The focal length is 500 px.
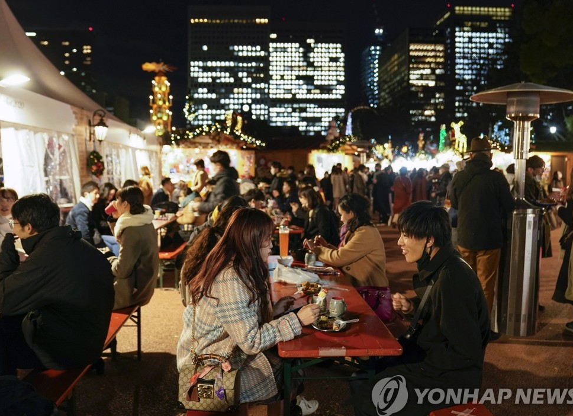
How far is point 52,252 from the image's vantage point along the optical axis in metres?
2.80

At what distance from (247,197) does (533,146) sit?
2091cm

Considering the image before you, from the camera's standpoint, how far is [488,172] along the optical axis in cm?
510

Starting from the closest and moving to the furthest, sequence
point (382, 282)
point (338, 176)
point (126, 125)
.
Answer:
point (382, 282) → point (126, 125) → point (338, 176)

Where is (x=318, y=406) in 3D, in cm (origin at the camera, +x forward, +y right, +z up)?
(369, 23, -146)

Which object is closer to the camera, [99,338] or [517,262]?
[99,338]

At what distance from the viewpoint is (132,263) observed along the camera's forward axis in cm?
433

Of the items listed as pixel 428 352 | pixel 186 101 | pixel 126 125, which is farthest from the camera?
pixel 186 101

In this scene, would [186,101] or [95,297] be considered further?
[186,101]

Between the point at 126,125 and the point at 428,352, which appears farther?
the point at 126,125

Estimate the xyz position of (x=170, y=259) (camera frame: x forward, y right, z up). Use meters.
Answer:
(7.33, -1.71, -0.75)

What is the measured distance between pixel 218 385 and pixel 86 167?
28.8ft

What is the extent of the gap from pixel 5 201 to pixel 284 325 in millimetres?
3955

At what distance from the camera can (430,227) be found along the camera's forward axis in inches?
98.5

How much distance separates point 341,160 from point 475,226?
2033 centimetres

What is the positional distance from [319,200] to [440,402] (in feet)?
15.7

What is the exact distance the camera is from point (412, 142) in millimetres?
63750

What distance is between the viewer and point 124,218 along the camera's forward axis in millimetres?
4468

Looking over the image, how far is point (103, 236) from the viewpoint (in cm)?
754

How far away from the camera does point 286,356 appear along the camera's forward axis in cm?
241

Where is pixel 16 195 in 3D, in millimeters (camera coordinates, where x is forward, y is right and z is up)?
(5303, -2868, 129)

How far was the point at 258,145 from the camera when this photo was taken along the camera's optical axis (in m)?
23.0

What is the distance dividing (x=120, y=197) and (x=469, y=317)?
3.53 m
